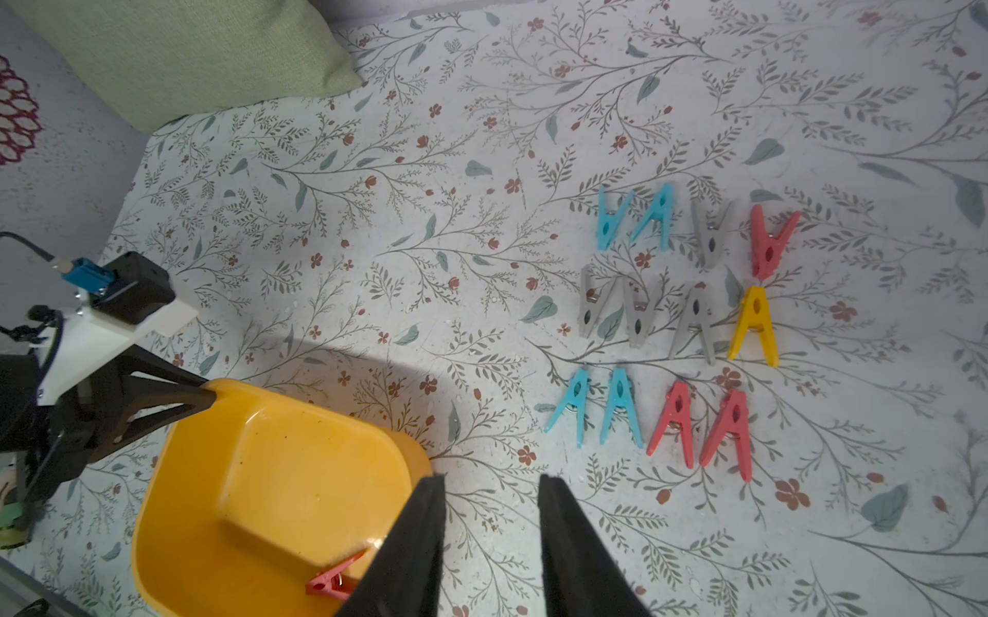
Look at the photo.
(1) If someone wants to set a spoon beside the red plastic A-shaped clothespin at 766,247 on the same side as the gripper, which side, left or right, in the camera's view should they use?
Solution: Left.
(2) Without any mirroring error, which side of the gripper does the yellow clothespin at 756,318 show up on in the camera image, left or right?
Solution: Right.
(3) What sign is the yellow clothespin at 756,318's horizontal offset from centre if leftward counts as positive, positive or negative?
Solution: Negative.
